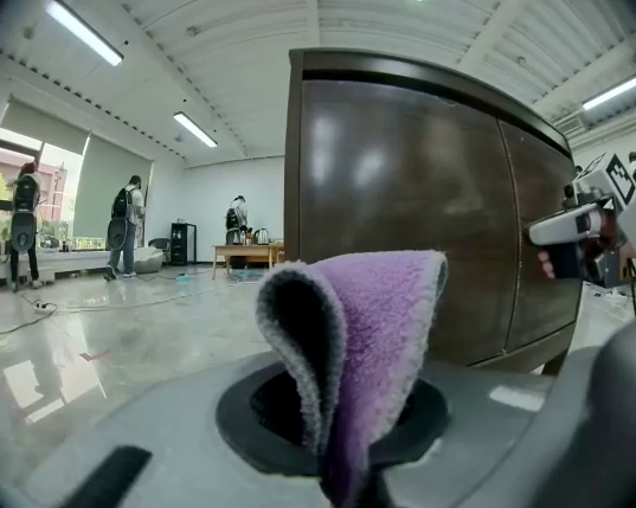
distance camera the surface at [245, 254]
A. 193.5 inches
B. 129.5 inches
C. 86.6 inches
C. 86.6 inches
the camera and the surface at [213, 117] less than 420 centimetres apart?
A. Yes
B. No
A. Yes
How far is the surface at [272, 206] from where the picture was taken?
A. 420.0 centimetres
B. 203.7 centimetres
A. 420.0 centimetres
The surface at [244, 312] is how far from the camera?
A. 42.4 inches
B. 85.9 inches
A. 42.4 inches
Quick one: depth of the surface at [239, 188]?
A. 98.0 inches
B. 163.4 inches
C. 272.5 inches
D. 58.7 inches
B. 163.4 inches
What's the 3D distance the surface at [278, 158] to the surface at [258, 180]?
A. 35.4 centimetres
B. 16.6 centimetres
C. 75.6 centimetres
C. 75.6 centimetres
